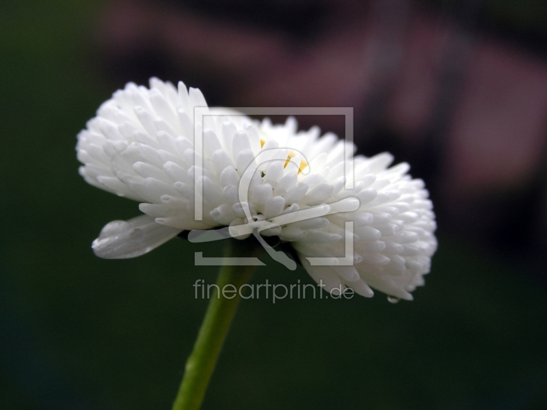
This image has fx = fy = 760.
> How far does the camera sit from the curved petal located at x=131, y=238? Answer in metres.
Roughly 0.080 m
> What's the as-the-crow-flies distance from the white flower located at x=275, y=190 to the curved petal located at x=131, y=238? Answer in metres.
Roughly 0.017 m
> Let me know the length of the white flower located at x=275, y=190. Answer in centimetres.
Roughly 3.8 cm
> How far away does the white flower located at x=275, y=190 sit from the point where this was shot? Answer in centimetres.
Roughly 7.6 cm
